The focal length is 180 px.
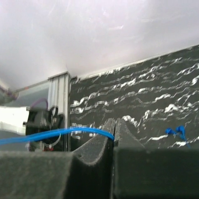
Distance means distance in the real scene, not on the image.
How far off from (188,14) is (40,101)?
2.254ft

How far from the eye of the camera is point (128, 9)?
0.628 m

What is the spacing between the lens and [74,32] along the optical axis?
69.0 centimetres

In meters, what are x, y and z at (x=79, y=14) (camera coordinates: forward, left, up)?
(0.638, 0.067, 0.293)

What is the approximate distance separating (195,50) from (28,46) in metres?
0.652

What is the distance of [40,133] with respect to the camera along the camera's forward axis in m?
0.542

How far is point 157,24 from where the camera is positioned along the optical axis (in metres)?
0.674

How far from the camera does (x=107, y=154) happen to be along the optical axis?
0.288 ft

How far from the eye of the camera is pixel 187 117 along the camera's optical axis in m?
0.524

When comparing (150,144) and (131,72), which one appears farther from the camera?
(131,72)

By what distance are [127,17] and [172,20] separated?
0.180 metres

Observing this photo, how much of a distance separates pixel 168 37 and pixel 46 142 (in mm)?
616

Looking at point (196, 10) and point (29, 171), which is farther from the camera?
point (196, 10)

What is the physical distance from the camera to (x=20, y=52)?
2.442 feet

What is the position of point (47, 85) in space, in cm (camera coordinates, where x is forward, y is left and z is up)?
(84.3, 22.6, 6.0)

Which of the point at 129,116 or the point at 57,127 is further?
the point at 57,127

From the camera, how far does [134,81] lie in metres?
0.685
